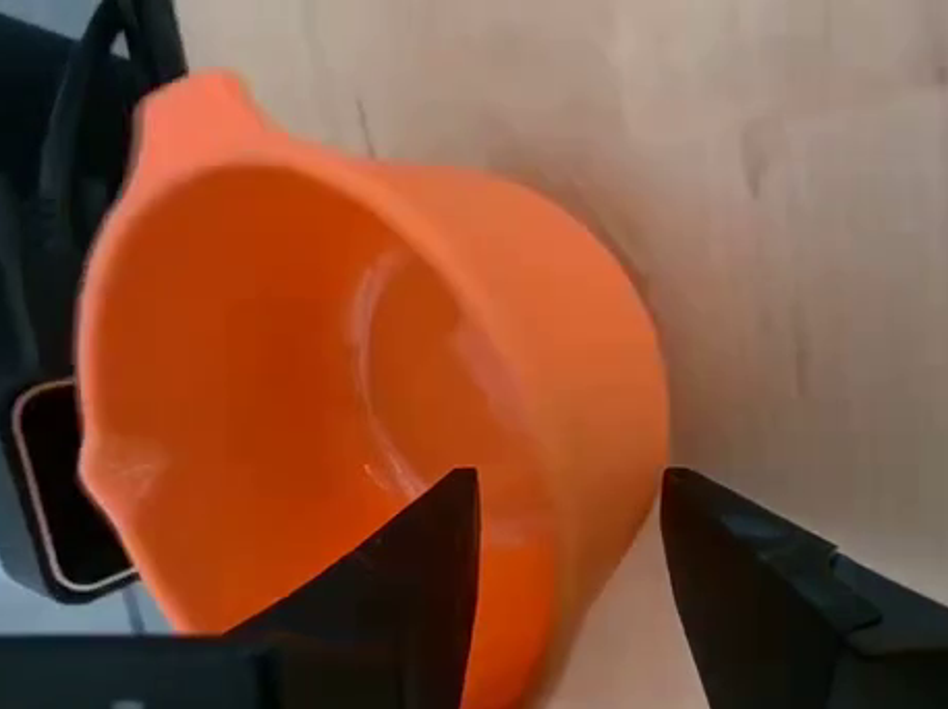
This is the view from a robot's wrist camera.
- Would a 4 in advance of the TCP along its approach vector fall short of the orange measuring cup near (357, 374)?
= no
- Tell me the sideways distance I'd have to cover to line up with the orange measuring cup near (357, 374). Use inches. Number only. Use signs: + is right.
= -1.7
